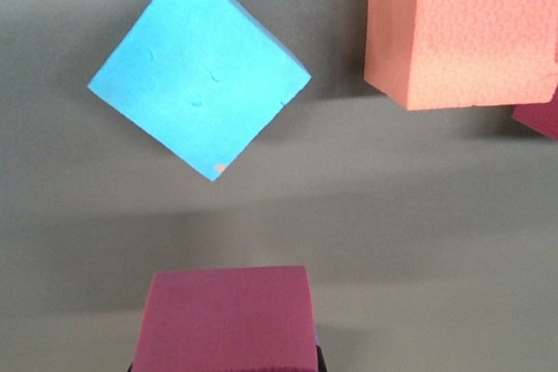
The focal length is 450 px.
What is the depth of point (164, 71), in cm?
16.4
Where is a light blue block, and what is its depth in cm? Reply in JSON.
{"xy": [196, 73], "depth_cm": 16.5}
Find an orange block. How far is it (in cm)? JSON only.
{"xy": [471, 14], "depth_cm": 15.7}
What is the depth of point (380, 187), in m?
0.256
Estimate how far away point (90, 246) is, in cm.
26.4
